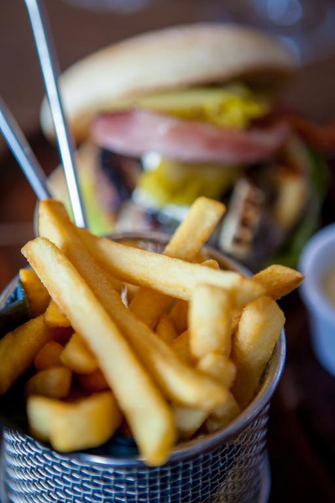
Operator: Distance of the french fry seen at column 106, row 353 from camera < 6.1 inches? Write 1 for yes and 0 for no.
Robot: 0
Operator: camera to pixel column 94, row 251 distance pls
A rough figure will do.
Robot: Looks like 10 inches.
Operator: What's the range from the camera to the top bun? A rough figure will do.
Robot: Depth: 16 inches.
Operator: What's the length of the vector from the french fry seen at column 106, row 353 to the bacon strip seen at column 186, row 137? A rough figure will do.
Robot: It comes to 7 inches.
Operator: Pixel column 207, row 321 to the top bun seen at column 166, row 67, how far? A rough figure will do.
Robot: Looks like 8 inches.
Operator: Can you tell me whether the bacon strip or pixel column 207, row 321 is closer to the camera?
Robot: That's pixel column 207, row 321.
Operator: What's the camera depth reading for the burger? A rough figure will do.
Robot: 16 inches, roughly.
Operator: Estimate how far pixel column 231, row 120 lies from pixel column 299, row 193 in the physical scene. A rough figure will do.
Robot: It's about 2 inches.
